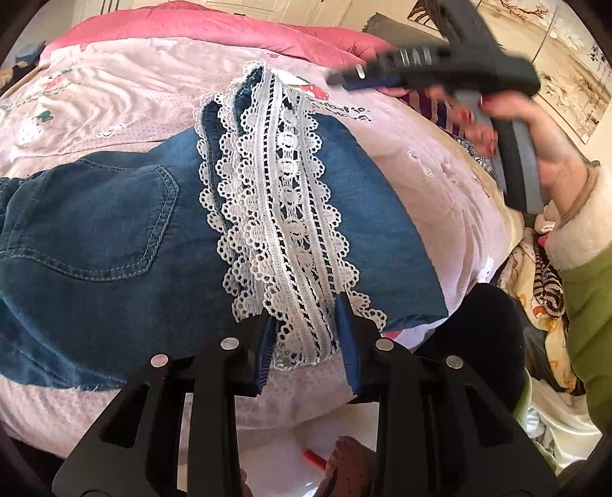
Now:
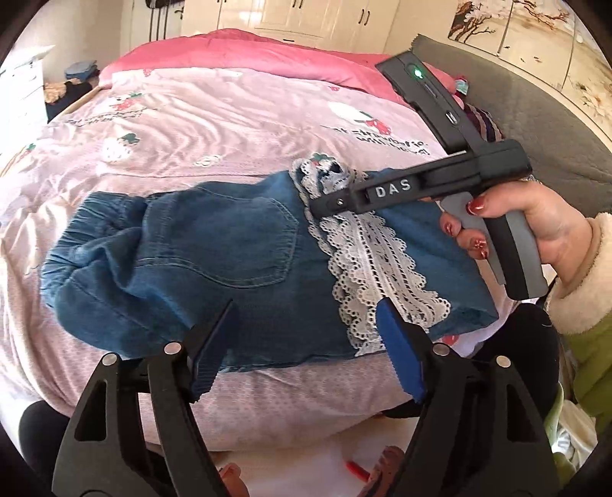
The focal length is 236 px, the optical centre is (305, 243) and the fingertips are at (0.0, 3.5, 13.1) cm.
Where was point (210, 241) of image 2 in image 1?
[71, 223]
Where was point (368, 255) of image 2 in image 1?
[279, 239]
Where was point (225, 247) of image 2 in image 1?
[87, 231]
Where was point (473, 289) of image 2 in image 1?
[421, 286]
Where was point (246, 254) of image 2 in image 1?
[109, 239]
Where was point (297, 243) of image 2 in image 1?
[172, 219]
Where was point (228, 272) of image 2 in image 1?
[84, 262]
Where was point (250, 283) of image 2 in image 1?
[107, 275]
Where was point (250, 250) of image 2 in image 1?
[114, 233]
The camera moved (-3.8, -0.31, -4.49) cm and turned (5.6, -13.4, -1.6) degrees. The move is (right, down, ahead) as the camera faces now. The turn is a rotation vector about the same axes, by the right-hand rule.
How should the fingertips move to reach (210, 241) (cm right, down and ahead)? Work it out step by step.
In image 1: (71, 223)
Lens distortion: too large to triangulate
Estimated depth ≈ 15.0 cm
Right of the camera ≈ -6.4 cm
Down from the camera ≈ -0.2 cm
Offset = (right, down, depth) - fingertips = (-6.4, -0.2, 15.0) - (0.0, 3.5, 13.1) = (-6.4, -3.7, 1.9) cm
Would the fingertips close on that exact spot? no
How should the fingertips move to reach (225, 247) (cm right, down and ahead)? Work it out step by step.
In image 1: (87, 231)
Lens distortion: too large to triangulate
Estimated depth ≈ 15.2 cm
Right of the camera ≈ -5.4 cm
Down from the camera ≈ 0.2 cm
Offset = (right, down, depth) - fingertips = (-5.4, 0.2, 15.2) - (0.0, 3.5, 13.1) = (-5.4, -3.3, 2.1) cm
Would the fingertips close on that exact spot? no
